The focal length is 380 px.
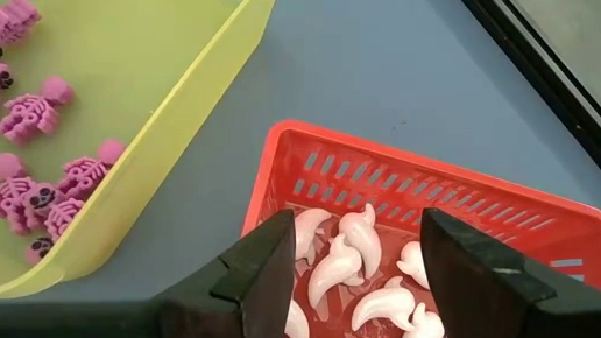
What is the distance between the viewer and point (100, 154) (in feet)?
0.565

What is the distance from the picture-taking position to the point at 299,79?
0.219 meters

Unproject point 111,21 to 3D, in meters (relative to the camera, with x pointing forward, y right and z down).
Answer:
(0.208, -0.100, -0.079)

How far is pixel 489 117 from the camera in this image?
234 mm

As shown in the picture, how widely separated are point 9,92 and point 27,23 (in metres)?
0.035

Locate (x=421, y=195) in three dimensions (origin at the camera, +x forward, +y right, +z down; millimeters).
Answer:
(167, 54, 12)

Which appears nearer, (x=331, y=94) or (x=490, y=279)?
(x=490, y=279)

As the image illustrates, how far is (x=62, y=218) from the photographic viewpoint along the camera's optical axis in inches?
5.94

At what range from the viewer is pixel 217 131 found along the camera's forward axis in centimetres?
19.8

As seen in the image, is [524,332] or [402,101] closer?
[524,332]

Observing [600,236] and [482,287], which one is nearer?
[482,287]

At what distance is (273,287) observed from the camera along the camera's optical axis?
0.077 metres

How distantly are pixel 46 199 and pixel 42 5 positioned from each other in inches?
4.49

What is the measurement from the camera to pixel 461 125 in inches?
8.97

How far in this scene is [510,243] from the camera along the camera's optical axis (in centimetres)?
18.5

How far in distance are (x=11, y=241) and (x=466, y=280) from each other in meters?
0.176

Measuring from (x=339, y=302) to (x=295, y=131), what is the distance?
0.084 meters
